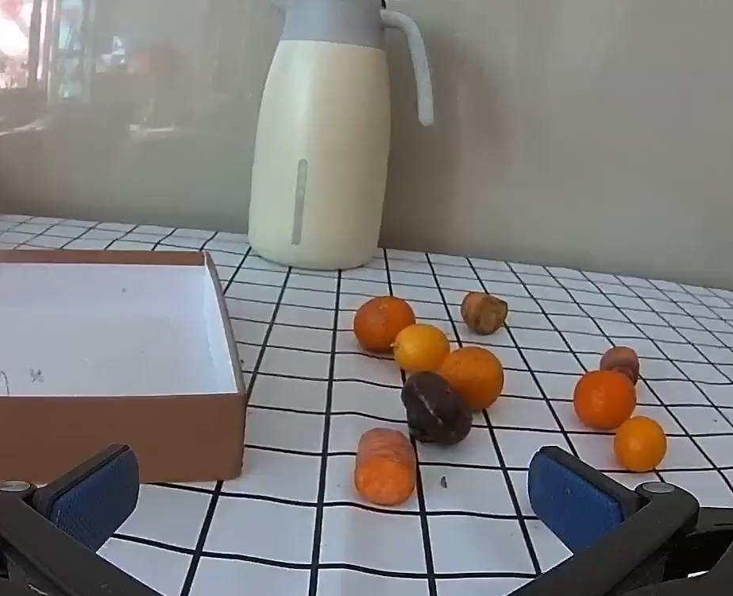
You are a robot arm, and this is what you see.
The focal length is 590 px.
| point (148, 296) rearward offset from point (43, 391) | 12 cm |
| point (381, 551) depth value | 23 cm |
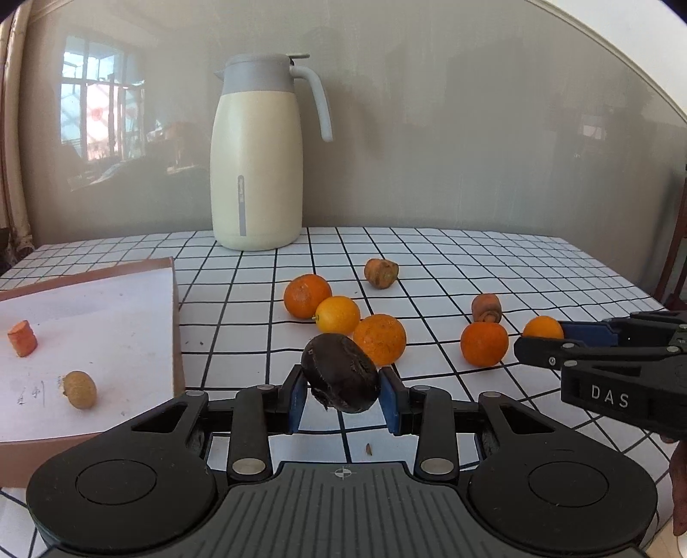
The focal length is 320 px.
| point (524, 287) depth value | 37 cm |
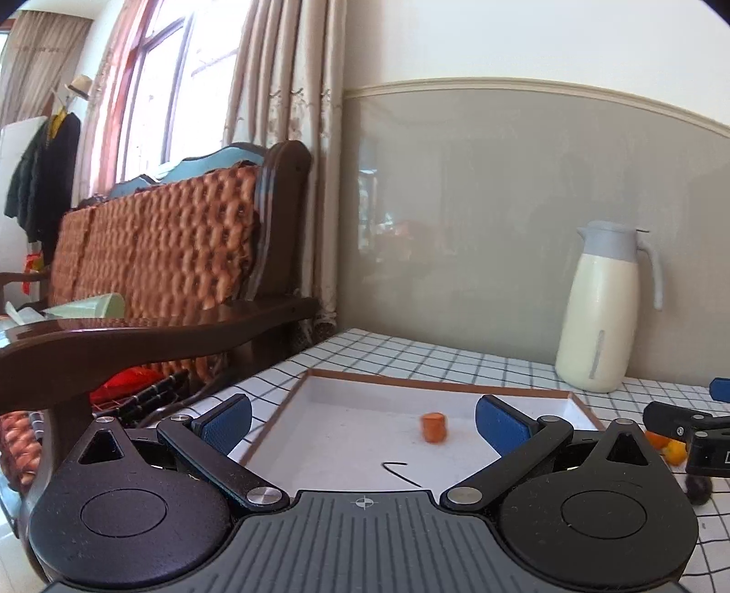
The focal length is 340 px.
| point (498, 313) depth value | 64 cm |
